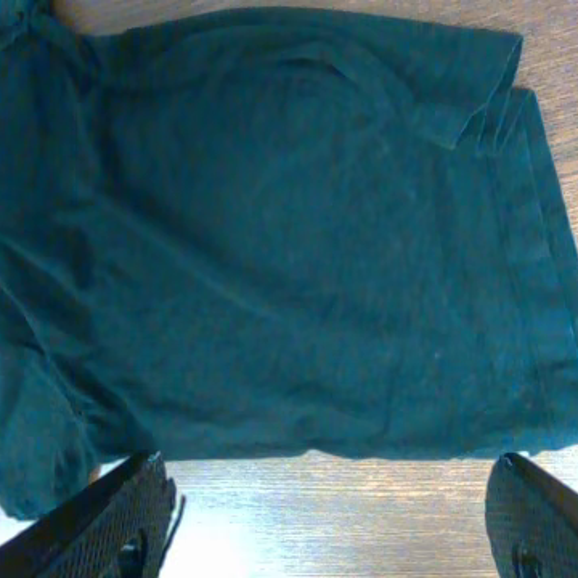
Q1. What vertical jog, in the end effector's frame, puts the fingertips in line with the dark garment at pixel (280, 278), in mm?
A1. 70mm down

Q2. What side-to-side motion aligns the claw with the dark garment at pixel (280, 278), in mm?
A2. 34mm left

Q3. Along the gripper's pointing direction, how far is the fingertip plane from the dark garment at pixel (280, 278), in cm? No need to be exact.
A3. About 25cm

